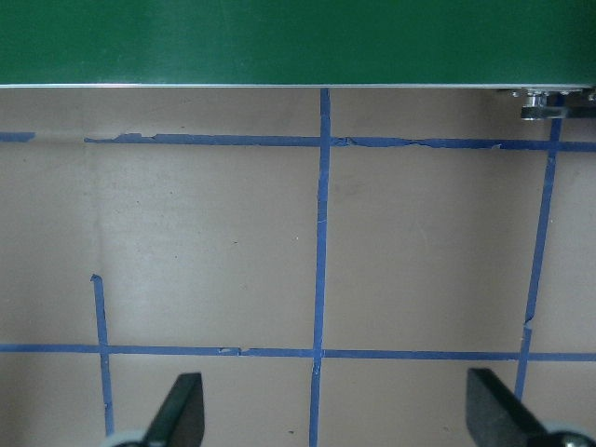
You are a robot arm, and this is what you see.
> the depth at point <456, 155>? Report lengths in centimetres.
about 45.0 cm
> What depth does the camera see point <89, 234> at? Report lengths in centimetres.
about 46.7 cm
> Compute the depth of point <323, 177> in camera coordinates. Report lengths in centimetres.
about 45.5 cm
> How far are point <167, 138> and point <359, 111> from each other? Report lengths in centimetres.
about 20.1 cm
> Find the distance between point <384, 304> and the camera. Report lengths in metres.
about 0.484 m
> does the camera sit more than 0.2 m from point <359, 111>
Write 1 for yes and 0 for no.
1
